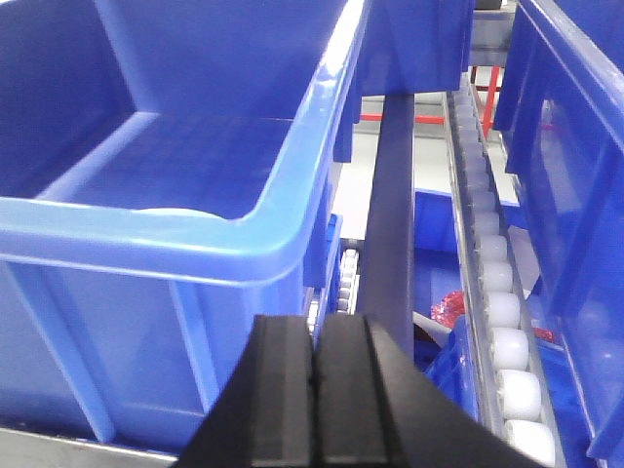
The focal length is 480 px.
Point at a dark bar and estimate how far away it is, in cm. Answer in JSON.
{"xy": [395, 224], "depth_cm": 38.4}
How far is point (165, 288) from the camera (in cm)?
17.2
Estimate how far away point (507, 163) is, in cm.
50.7
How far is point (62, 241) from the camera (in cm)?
15.5
